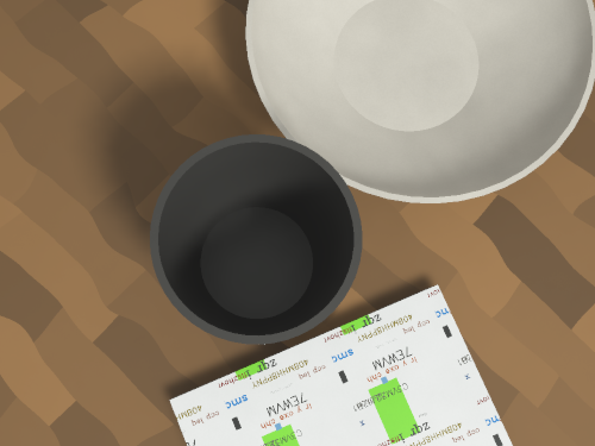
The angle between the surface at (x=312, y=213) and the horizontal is 79 deg.
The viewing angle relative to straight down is 10 deg.
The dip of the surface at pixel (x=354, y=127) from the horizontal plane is 31 deg.
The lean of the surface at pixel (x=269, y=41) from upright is 45 deg.
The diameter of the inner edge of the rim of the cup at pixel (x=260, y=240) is 0.08 m.
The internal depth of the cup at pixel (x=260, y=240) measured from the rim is 0.08 m.
